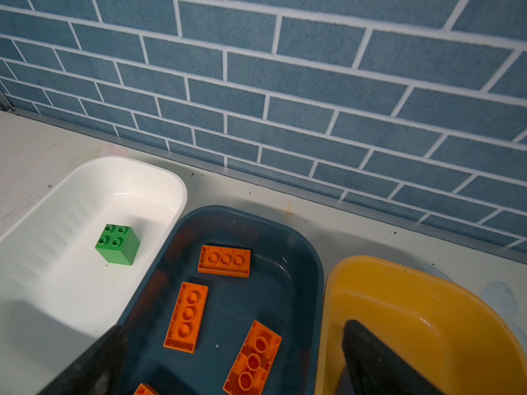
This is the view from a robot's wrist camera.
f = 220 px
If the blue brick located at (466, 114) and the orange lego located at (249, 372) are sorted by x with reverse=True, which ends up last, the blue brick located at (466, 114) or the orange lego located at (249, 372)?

The orange lego

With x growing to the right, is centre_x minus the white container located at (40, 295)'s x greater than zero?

Yes

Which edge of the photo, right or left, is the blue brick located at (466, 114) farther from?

Left

